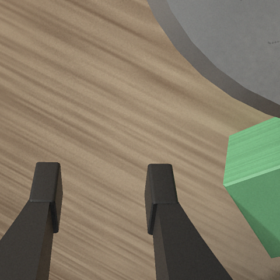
- camera depth of the surface at (60, 233): 259 millimeters
- estimated depth of the surface at (269, 153): 159 millimeters
- closer: the surface at (251, 266) or the surface at (225, 119): the surface at (225, 119)
- depth at the surface at (13, 39): 194 millimeters
- depth to the surface at (144, 80): 189 millimeters
